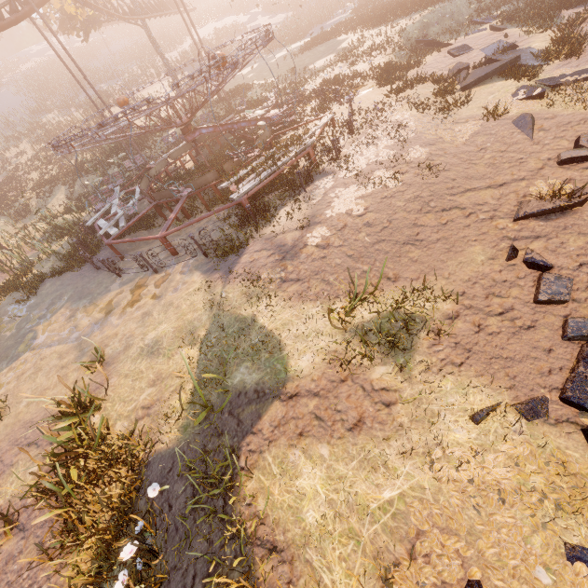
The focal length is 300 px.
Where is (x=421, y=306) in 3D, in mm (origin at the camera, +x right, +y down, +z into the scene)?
(2477, 236, 5775)

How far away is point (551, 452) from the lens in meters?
3.65

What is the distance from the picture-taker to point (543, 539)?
10.2 feet

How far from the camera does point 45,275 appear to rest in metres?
13.7

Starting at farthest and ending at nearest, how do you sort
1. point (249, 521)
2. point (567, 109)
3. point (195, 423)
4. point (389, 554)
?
point (567, 109)
point (195, 423)
point (249, 521)
point (389, 554)

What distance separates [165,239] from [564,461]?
431 inches

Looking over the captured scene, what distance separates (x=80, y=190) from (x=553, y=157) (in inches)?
1117

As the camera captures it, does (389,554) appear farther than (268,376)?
No

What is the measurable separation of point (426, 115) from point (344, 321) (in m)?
9.25

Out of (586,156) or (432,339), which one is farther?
(586,156)

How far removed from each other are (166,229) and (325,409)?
851cm

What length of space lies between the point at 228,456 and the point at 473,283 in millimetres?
5349

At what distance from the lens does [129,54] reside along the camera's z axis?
45.5 m

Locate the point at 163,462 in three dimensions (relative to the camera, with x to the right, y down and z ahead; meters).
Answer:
(-2.32, 3.00, 5.33)

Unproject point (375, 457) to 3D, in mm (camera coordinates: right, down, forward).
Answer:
(1150, 2314, 4236)

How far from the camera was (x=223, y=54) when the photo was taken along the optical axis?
952 centimetres

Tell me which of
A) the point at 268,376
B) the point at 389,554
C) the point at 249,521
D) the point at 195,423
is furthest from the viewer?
the point at 268,376

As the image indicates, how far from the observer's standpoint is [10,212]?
2383 cm

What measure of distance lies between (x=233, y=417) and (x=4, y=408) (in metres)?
7.37

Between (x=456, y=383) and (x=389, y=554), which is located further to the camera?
(x=456, y=383)

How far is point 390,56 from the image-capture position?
55.1 ft

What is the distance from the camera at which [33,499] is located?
5.83 meters

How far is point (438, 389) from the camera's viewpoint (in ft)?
15.4
